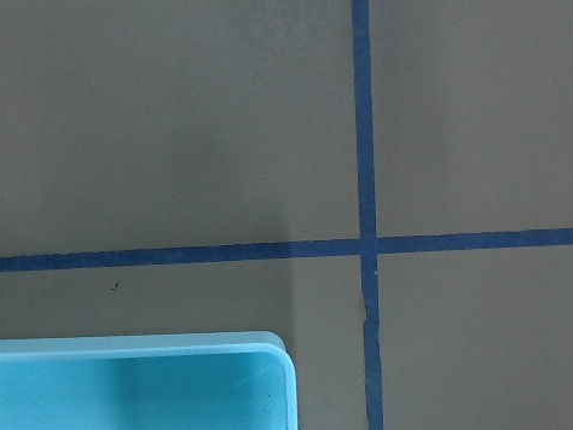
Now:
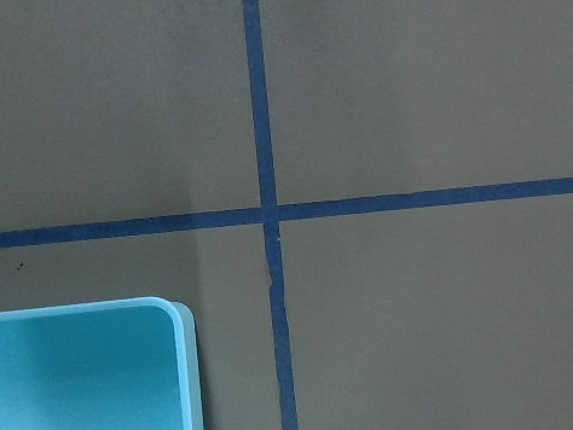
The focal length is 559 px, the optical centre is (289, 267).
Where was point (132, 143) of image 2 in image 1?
[232, 167]
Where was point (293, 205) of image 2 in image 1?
[393, 238]
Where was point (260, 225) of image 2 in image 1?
[358, 256]
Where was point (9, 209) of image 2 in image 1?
[107, 229]
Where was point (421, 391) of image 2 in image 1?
out of view
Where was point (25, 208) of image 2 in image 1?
[123, 228]
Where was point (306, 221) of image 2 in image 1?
[405, 255]
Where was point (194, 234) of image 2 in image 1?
[289, 263]
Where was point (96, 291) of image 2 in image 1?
[188, 315]
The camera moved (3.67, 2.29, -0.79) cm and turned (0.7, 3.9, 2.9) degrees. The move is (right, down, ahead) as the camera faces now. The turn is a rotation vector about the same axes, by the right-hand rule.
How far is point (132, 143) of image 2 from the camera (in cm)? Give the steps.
Match in image 1: (232, 167)
Lens distortion: small
With the camera's turn undone = (232, 167) rotated by (-0.7, -3.9, -2.9) degrees = (189, 177)
Shift in x = 189 - 132 = 57 px
Pixels from centre = 189 - 289 = -100 px
Depth = (focal length * move right - pixels from centre * move ahead) / shift = (559 * 3.67 - (-100) * (-0.79)) / 57 = (2051.53 - 79) / 57 = 1972.53 / 57 = 34.6 cm
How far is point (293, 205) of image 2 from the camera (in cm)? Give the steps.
Match in image 1: (393, 238)
Lens distortion: small
With the camera's turn undone = (393, 238) rotated by (-0.7, -3.9, -2.9) degrees = (353, 241)
Shift in x = 353 - 293 = 60 px
Pixels from centre = 353 - 289 = 64 px
Depth = (focal length * move right - pixels from centre * move ahead) / shift = (559 * 3.67 - 64 * (-0.79)) / 60 = (2051.53 - (-50.56)) / 60 = 2102.09 / 60 = 35.0 cm
